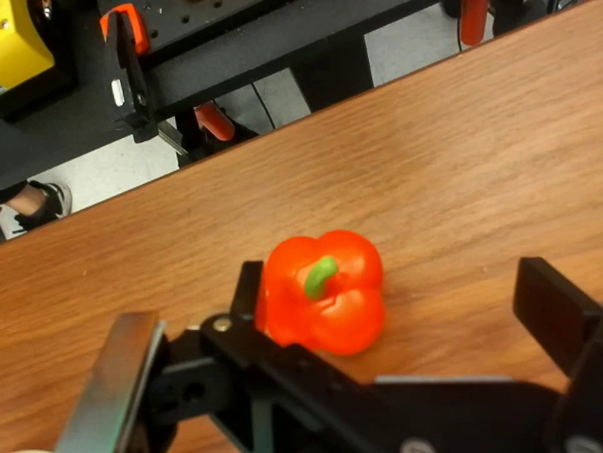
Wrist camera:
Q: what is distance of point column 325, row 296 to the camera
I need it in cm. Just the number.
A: 17.3
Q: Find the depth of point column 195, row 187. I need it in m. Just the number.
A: 0.253
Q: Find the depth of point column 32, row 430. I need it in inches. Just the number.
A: 9.8
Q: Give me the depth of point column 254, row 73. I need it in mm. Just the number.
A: 319
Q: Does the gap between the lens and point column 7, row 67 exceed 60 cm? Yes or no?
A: no
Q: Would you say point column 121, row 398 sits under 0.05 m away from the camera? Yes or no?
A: no
